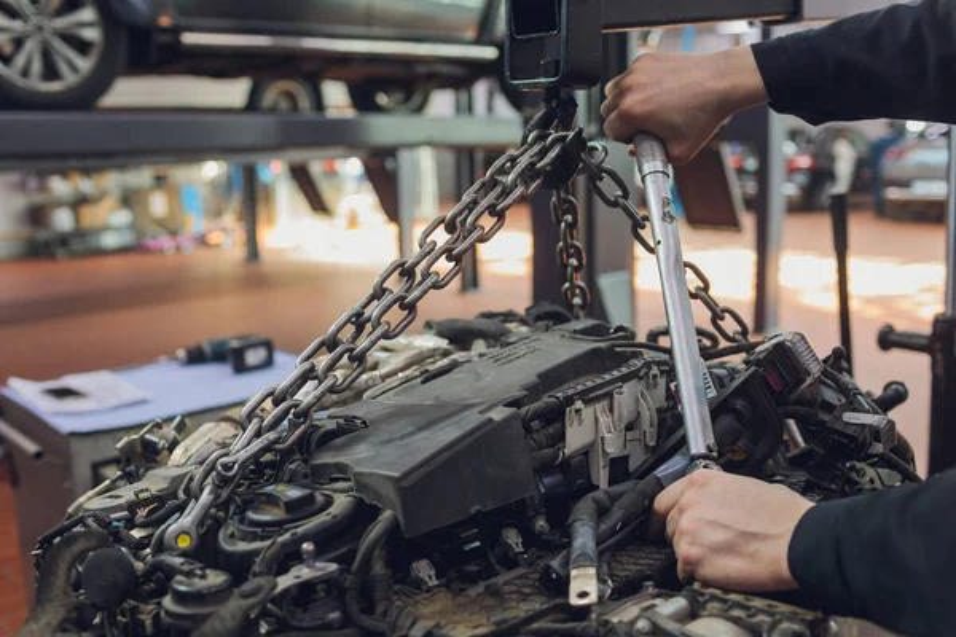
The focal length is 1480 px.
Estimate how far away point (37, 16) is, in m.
3.748
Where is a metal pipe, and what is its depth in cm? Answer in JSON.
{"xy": [676, 292], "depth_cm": 173.0}
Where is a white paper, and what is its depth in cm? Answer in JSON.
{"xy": [78, 392], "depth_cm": 273.7}
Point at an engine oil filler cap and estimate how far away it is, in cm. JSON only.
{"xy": [284, 505], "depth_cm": 152.5}
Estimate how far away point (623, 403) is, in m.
1.771
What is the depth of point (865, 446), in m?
1.783
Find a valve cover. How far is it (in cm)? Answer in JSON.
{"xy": [459, 429], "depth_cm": 157.0}
